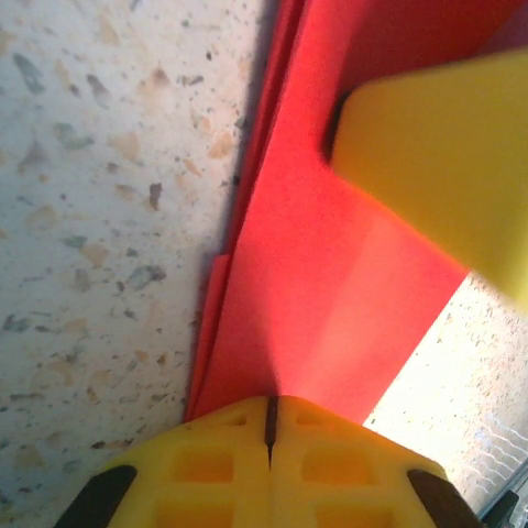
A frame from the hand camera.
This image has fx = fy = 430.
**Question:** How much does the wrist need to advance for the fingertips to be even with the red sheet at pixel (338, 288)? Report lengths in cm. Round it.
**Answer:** 1 cm.

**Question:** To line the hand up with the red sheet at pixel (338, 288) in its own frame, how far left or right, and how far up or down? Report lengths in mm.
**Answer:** Right by 14 mm, up by 27 mm.

